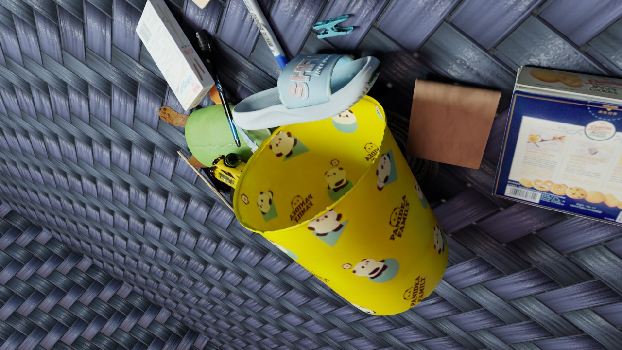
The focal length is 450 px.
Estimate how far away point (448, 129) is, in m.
0.559
